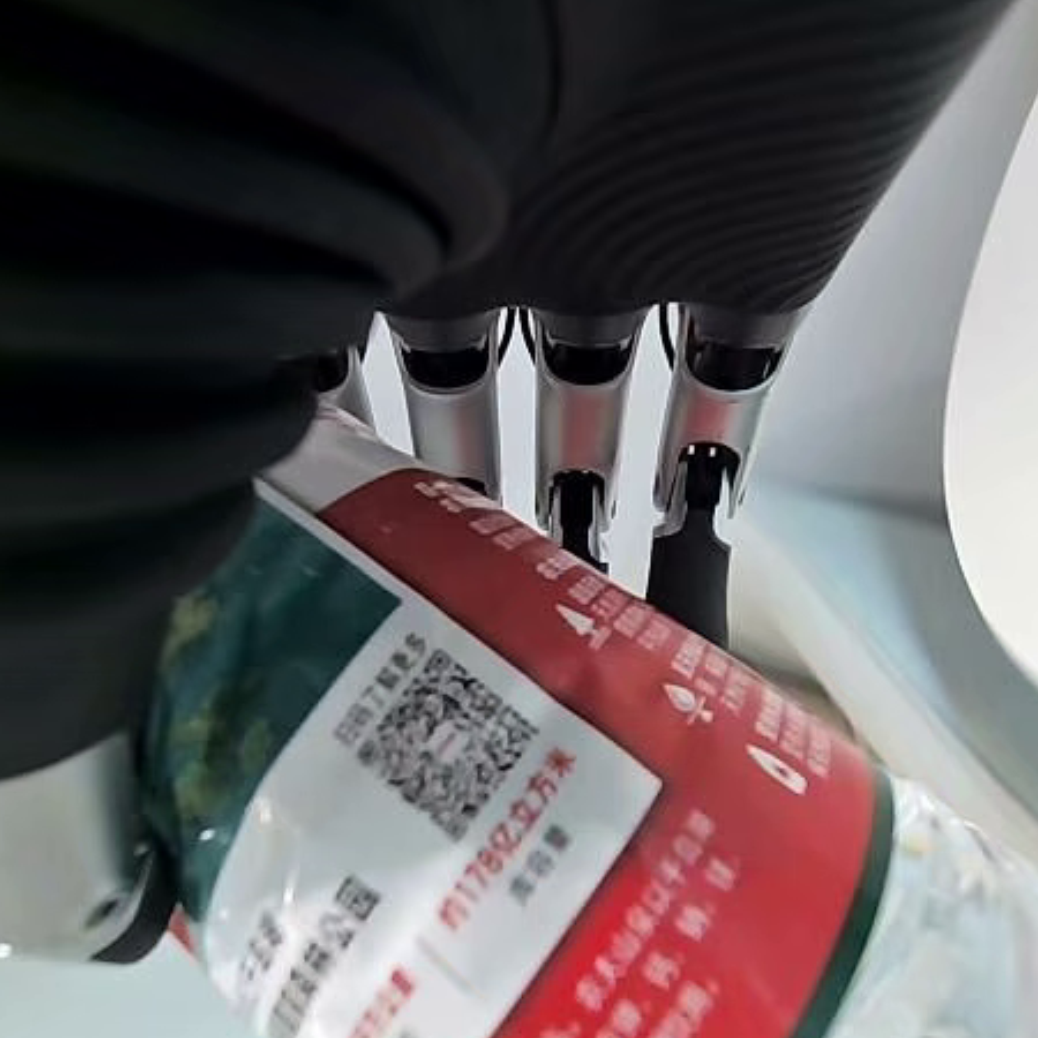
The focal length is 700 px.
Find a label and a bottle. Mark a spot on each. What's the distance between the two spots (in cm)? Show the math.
Label: at (600, 859), depth ≈ 6.8 cm
Bottle: at (483, 820), depth ≈ 6.9 cm
Difference across the image ≈ 1.2 cm
Depth difference = 6.9 - 6.8 = 0.1 cm
Distance = sqrt(difference across the image^2 + depth difference^2) = sqrt(1.2^2 + 0.1^2) = 1.2 cm
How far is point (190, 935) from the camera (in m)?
0.07
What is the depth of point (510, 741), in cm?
7.2
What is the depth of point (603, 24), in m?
0.04
